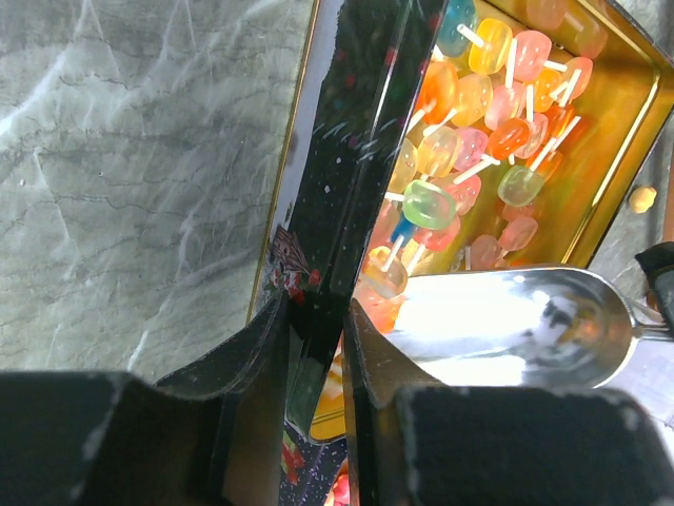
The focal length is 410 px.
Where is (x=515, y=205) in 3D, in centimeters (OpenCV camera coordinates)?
(10.2, -2.9, 23.2)

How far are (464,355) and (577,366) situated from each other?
0.05 m

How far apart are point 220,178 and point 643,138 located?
7.76 inches

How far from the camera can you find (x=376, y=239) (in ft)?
0.60

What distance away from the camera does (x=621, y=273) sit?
0.45m

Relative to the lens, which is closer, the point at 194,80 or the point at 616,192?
the point at 194,80

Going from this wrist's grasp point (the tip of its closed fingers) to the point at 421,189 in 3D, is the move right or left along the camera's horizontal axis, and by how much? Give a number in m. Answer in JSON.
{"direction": "right", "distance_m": 0.043}

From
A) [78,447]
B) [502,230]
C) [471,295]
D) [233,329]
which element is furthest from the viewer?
[502,230]

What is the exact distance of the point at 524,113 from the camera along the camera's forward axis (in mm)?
200

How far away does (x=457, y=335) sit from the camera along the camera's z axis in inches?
8.10

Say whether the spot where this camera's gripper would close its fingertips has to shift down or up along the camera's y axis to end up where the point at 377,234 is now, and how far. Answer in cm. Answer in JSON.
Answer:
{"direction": "up", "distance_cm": 2.7}

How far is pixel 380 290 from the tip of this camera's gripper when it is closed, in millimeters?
48

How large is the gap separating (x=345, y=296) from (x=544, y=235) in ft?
0.56

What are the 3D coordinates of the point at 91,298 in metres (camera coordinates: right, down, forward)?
(-0.082, 0.014, 0.136)

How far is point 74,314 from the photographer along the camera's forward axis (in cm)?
13.6

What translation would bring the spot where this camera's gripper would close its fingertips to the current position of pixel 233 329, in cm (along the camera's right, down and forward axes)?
(-3.8, 1.4, 2.8)

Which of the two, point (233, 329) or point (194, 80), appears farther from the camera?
point (233, 329)

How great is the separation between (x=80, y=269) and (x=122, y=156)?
3.9 centimetres

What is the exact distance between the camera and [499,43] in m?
0.17

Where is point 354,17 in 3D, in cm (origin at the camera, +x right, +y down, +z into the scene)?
(0.5, -6.5, 11.1)

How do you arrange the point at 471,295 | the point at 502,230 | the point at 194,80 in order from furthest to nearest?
the point at 502,230 → the point at 471,295 → the point at 194,80

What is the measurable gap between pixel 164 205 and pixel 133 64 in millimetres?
43

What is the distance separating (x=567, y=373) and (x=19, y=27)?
0.24 m

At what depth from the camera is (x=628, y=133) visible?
0.658ft

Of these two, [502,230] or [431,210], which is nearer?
[431,210]

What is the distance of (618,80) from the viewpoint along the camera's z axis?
0.658ft

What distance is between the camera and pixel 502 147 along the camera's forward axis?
201 millimetres
